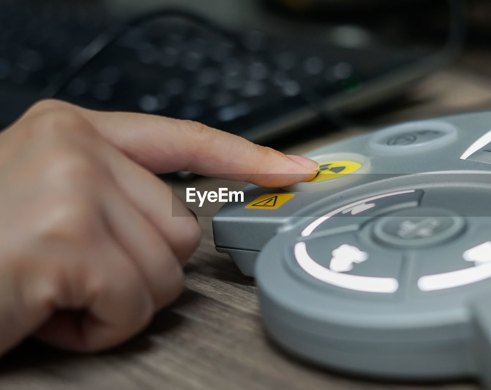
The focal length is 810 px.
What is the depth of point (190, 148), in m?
0.271
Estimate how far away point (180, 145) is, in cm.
27.0
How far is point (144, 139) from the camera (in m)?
0.268
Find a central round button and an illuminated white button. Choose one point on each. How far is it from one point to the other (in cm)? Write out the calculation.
Central round button: at (417, 227), depth ≈ 22.9 cm
Illuminated white button: at (366, 209), depth ≈ 24.9 cm
Difference in the image plane ≈ 1.3 cm
Depth difference = 24.9 − 22.9 = 2.0 cm
Total distance = √(difference in the image plane² + depth difference²) = √(1.3² + 2.0²) = 2.4 cm
